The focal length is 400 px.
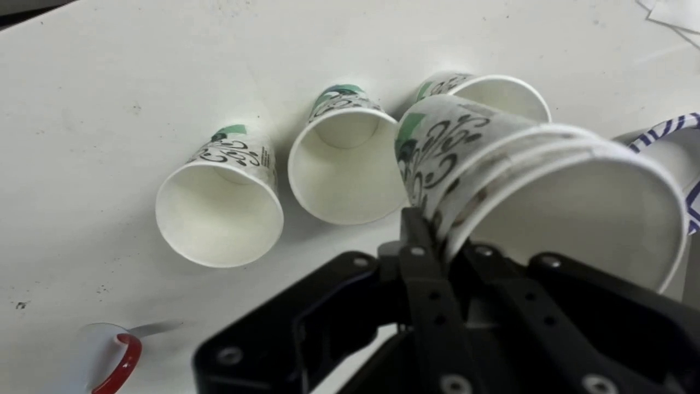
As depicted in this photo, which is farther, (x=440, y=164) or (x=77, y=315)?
(x=77, y=315)

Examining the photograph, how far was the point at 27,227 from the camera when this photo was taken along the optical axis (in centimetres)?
39.9

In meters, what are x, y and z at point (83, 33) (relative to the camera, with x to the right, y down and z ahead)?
(-0.211, -0.130, 0.314)

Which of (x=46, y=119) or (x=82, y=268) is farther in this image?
(x=82, y=268)

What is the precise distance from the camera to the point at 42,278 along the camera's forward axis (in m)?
0.432

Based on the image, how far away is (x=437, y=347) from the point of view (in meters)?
0.079

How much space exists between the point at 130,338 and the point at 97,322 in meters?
0.063

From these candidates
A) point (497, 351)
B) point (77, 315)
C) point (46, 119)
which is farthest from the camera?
point (77, 315)

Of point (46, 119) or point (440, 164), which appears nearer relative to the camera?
point (440, 164)

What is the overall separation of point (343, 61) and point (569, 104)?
218 mm

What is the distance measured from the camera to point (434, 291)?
0.331ft

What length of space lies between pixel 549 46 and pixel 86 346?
555mm

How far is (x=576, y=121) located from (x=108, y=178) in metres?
0.449

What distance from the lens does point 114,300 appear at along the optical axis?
45.4 cm

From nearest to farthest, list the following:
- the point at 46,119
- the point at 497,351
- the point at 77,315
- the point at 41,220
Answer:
1. the point at 497,351
2. the point at 46,119
3. the point at 41,220
4. the point at 77,315

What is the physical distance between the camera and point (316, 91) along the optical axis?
0.350 m

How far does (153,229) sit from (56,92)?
0.484 feet

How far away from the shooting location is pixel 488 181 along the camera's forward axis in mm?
133

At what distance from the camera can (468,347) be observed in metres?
0.079

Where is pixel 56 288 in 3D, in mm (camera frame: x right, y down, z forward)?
(-325, 98, 440)

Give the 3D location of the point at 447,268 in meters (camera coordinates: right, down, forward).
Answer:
(0.032, 0.024, 0.137)

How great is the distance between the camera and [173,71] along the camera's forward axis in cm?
33.2

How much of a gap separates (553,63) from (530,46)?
1.11 inches
